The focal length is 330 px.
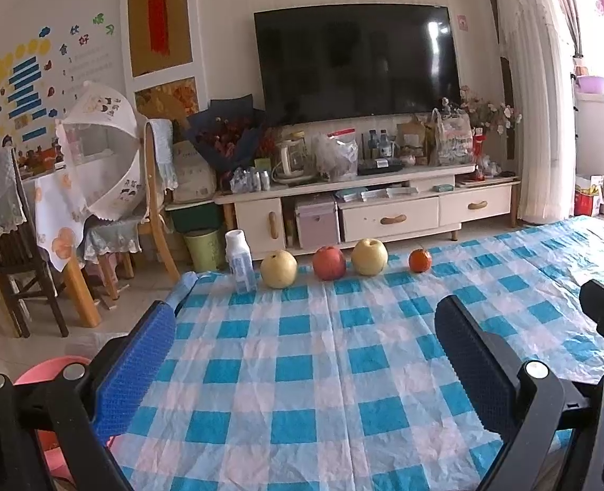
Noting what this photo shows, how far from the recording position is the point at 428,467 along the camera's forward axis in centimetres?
27.3

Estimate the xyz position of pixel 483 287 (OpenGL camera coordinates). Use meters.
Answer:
(0.362, -0.092, -0.576)

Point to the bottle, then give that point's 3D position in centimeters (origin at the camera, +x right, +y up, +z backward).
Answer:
(239, 260), at (-13.1, -3.2, -66.8)

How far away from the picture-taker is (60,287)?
131.8cm

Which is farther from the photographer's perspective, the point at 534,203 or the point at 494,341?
the point at 534,203

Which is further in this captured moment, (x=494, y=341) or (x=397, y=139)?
(x=397, y=139)

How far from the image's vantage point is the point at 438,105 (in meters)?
1.74

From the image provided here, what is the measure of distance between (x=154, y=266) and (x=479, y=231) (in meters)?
2.08

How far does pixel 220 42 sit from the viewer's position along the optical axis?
1.60 m

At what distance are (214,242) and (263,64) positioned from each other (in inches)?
41.31

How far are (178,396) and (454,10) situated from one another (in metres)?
2.39

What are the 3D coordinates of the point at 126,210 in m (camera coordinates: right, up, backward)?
(-0.890, 0.160, -1.467)

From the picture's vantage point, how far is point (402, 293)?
616 mm

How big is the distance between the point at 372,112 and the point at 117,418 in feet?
6.35

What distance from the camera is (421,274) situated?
26.34 inches

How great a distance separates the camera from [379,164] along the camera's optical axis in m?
1.70

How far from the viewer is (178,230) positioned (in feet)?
5.85

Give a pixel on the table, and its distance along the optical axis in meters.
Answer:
(309, 394), 0.414 meters
